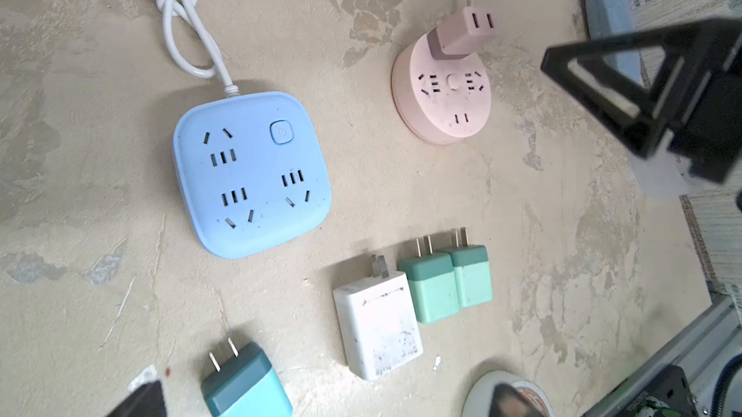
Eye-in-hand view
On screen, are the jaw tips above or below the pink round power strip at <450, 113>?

below

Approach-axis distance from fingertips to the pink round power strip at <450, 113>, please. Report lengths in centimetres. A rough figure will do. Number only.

25

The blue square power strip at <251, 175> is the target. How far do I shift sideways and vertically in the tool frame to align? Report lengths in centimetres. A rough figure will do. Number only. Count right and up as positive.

-5, -3

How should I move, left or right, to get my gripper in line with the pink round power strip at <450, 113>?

right

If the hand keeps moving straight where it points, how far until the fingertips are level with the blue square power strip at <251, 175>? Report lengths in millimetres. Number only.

147

